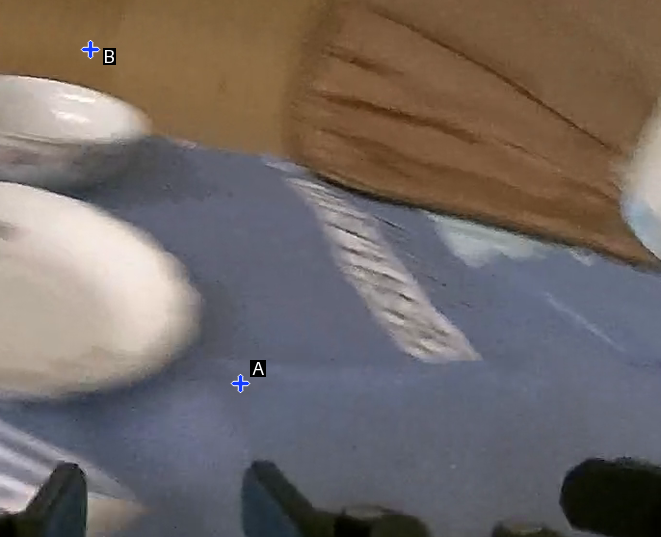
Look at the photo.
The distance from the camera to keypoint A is 232 mm.
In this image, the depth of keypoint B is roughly 427 mm.
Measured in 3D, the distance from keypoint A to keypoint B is 292 mm.
